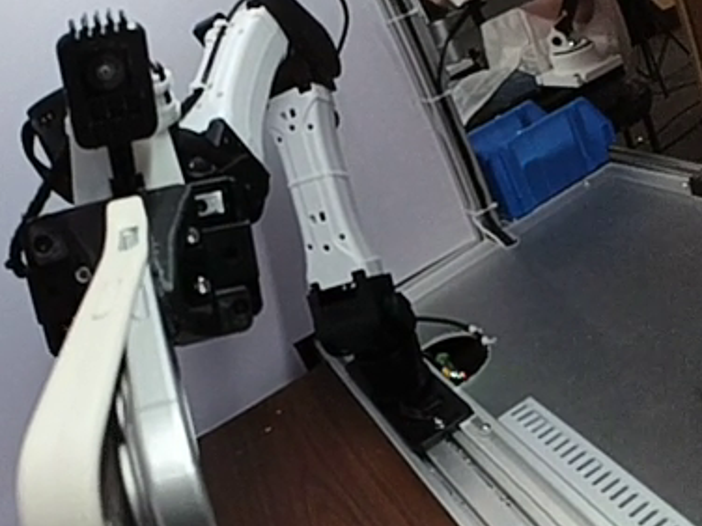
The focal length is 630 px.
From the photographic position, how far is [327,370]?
76.8 centimetres

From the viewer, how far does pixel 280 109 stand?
58.4 cm

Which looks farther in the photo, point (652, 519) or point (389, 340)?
point (389, 340)

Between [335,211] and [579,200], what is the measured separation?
0.447 metres

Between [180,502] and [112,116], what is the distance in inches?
7.65

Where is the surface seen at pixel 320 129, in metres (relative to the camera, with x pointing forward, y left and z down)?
(0.582, 0.028, -0.125)

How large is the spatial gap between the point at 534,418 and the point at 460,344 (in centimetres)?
16.3

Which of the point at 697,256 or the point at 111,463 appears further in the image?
the point at 697,256

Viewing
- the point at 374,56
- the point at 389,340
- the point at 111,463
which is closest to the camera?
the point at 111,463

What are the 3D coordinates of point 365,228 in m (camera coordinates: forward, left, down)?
(0.827, -0.018, -0.045)

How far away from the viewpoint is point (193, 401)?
0.778 m

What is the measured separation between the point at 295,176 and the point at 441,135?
301 mm

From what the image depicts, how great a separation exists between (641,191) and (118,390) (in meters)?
0.845

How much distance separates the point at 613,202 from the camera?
81.7 cm

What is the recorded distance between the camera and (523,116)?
3.323 feet

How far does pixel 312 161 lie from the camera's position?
0.585 metres

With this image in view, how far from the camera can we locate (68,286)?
24.5cm

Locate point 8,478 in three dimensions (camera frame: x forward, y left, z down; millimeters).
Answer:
(739, 470, 293)

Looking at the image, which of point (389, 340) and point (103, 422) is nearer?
point (103, 422)

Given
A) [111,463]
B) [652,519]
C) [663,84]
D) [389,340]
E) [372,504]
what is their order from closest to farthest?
[111,463] < [652,519] < [372,504] < [389,340] < [663,84]

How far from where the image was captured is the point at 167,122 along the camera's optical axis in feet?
0.889

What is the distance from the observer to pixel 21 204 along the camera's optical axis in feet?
2.199

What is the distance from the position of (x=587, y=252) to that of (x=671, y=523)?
0.411 metres
